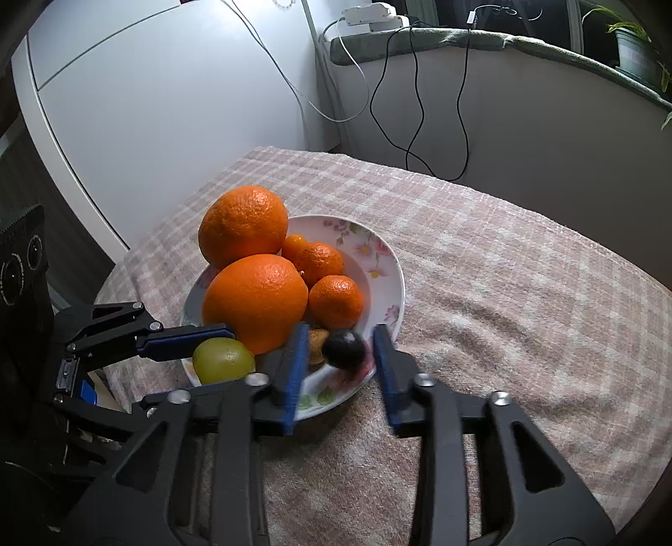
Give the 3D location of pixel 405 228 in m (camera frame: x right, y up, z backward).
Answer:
(0.066, 0.036, -0.243)

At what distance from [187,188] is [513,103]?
65.5 cm

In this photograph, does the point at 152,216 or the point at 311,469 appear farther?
the point at 152,216

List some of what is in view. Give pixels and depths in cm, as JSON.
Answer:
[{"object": "dark plum", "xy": [345, 348], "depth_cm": 11.9}, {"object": "floral plate", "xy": [390, 273], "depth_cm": 17.5}, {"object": "pink checked cloth", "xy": [504, 273], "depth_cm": 18.5}, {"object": "green fruit", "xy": [222, 358], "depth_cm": 11.3}, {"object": "white fridge", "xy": [147, 105], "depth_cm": 30.1}]

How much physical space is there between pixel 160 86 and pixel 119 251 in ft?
1.059

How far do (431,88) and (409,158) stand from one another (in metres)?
0.192

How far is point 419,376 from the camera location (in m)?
0.080

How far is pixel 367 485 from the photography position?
10.9 cm

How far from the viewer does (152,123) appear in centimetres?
32.8

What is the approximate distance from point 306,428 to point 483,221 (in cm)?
23.8

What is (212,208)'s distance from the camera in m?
0.172

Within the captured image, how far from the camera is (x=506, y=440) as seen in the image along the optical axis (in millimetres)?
45

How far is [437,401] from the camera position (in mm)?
66

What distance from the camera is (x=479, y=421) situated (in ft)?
0.200

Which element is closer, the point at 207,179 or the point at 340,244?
the point at 340,244

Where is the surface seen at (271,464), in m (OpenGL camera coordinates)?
(-0.043, -0.128, -0.126)

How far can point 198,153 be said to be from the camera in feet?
1.409

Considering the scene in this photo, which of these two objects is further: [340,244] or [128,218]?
[128,218]
